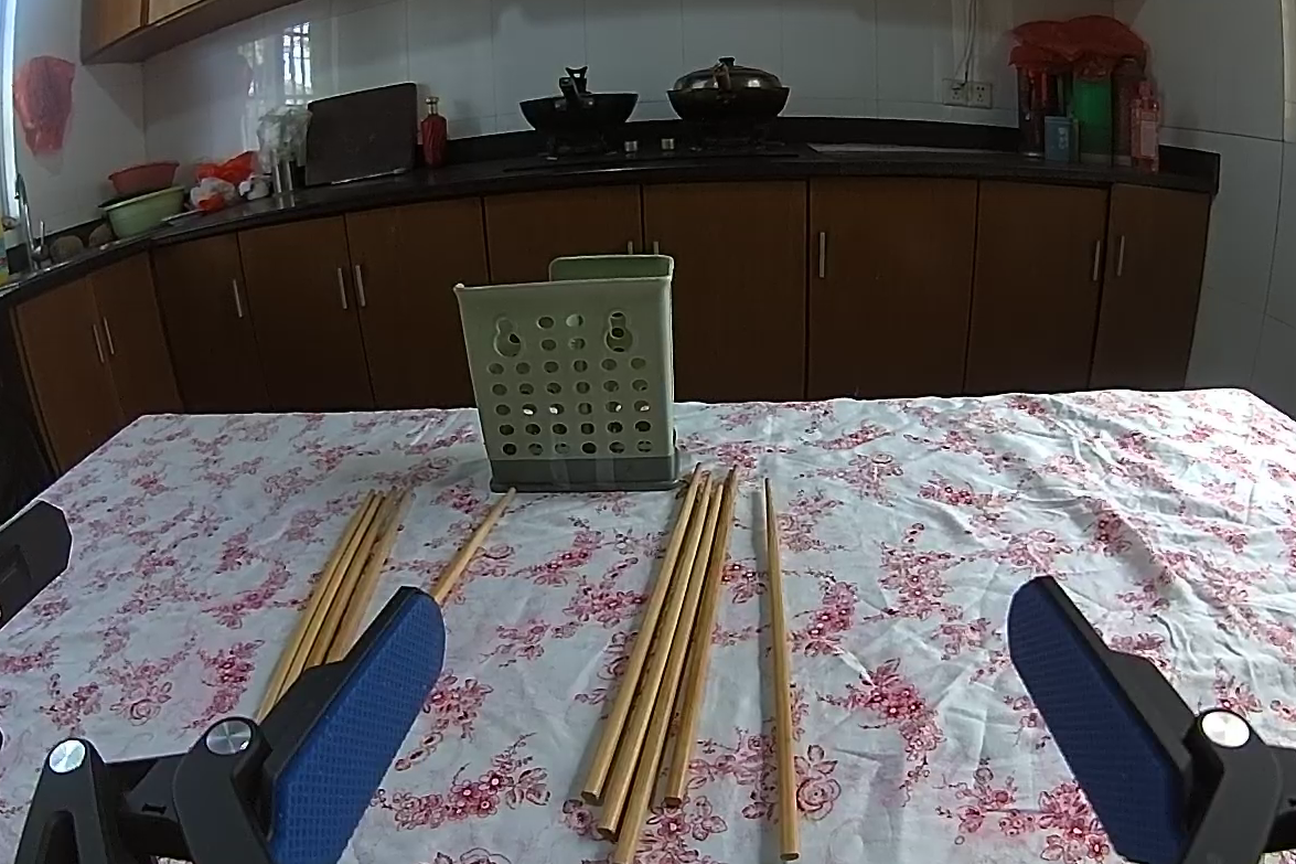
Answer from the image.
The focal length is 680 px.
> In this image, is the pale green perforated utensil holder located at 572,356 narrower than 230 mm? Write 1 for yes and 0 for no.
1
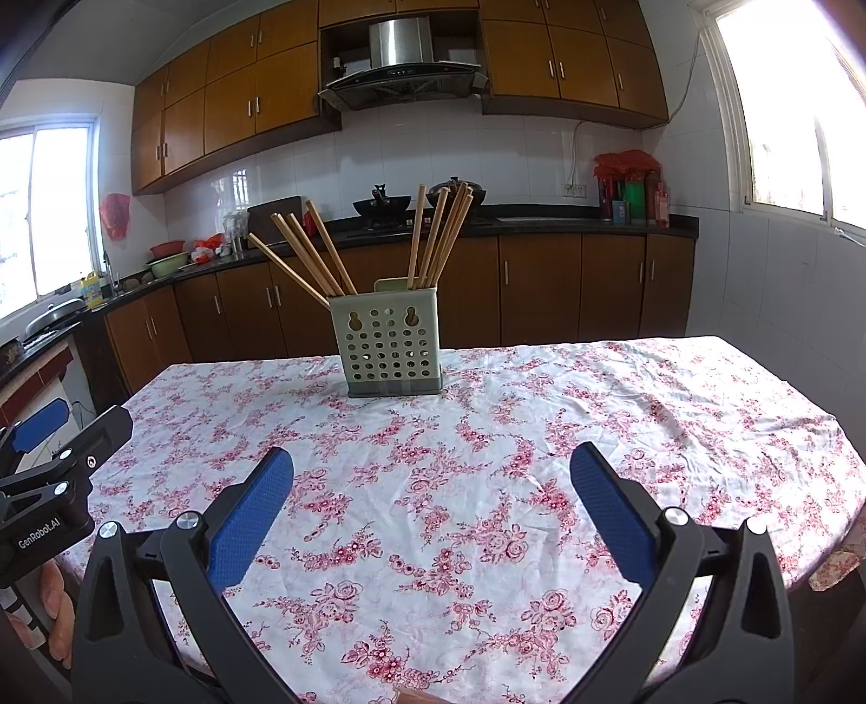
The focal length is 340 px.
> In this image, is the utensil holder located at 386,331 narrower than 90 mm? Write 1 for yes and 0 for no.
0
